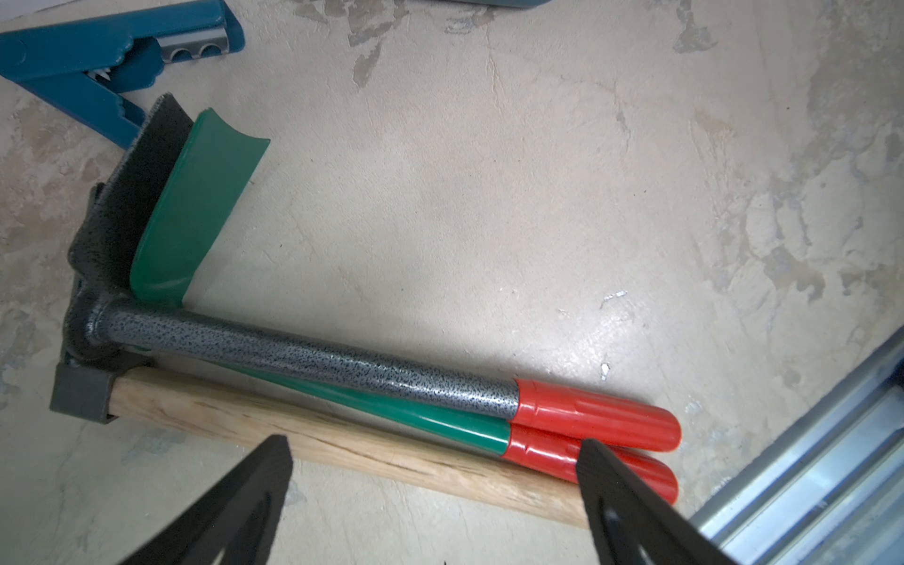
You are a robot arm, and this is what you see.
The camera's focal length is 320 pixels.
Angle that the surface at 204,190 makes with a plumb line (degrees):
6
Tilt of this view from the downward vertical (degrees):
5
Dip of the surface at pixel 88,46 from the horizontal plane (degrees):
6
